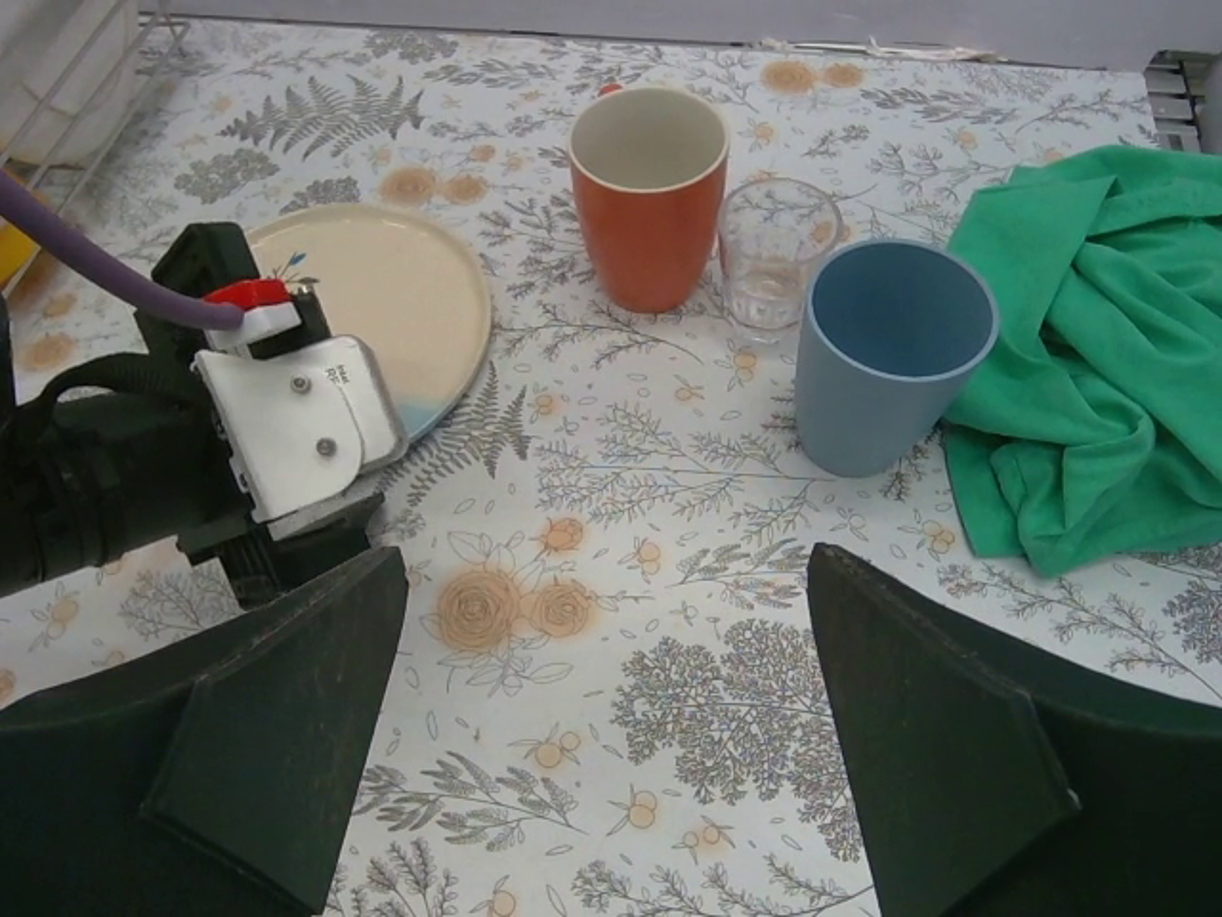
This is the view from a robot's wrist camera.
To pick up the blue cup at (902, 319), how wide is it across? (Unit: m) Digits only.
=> 0.074
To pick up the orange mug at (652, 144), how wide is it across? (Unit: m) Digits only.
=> 0.074
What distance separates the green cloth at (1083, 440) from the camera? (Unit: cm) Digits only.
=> 32.2
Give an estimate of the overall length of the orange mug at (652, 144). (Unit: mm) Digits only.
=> 119
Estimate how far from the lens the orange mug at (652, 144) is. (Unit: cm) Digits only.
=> 40.8
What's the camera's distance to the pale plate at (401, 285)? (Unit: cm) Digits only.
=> 47.3
